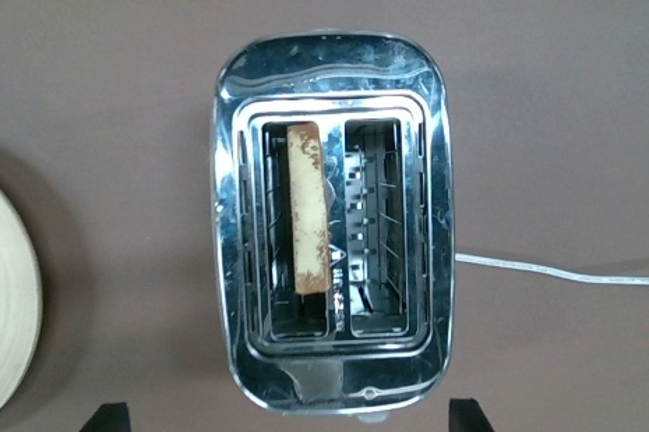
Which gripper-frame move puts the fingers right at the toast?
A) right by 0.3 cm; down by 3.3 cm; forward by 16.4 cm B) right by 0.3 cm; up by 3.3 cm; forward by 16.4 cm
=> B
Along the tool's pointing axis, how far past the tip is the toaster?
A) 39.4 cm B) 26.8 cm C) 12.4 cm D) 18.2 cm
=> D
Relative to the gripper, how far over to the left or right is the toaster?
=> Right by 0.9 cm.
